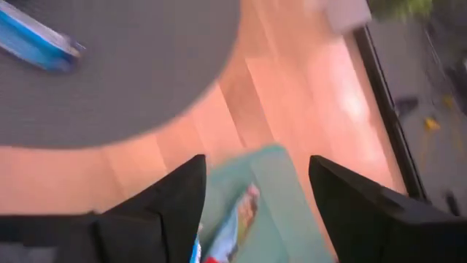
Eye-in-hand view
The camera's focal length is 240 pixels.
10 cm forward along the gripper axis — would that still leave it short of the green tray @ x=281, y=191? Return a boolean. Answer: true
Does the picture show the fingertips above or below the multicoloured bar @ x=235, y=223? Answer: above
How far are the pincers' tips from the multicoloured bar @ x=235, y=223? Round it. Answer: 18 cm
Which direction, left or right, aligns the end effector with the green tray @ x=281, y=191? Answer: right
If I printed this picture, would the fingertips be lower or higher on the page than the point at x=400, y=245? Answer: higher
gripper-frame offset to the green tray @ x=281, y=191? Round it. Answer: right 5 cm / down 13 cm / forward 17 cm
